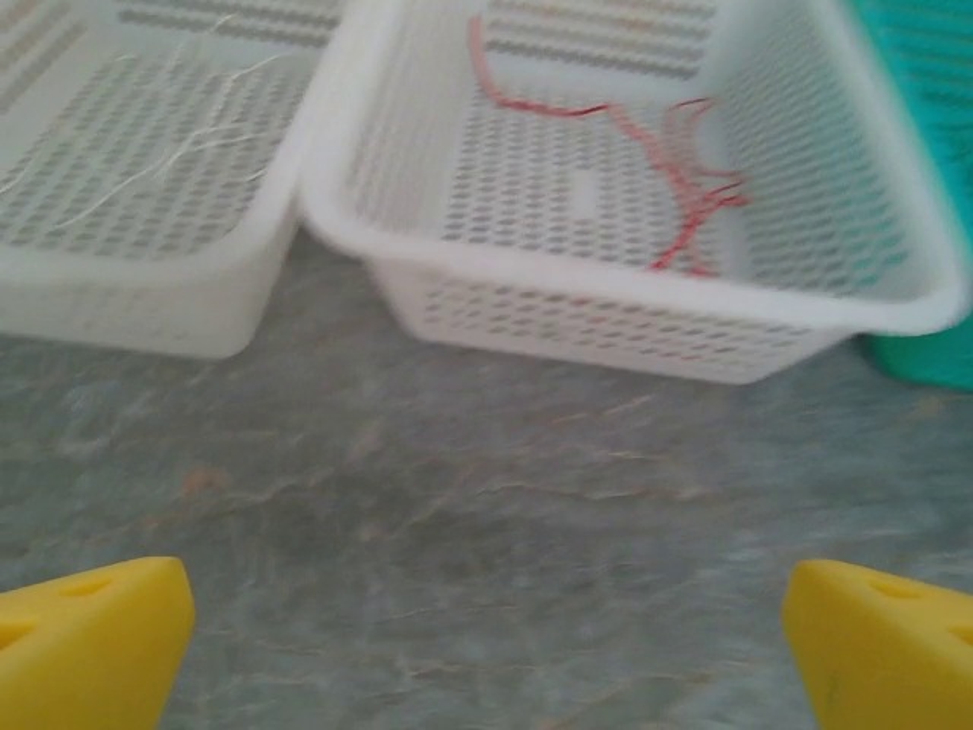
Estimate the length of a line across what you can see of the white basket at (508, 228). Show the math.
Actual size: about 27.1 cm
Edges: (301, 191), (941, 191)
Size in pixels = 941 - 301 = 640 px
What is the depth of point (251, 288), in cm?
25.7
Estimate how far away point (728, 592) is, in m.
0.258
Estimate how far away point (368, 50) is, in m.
0.288
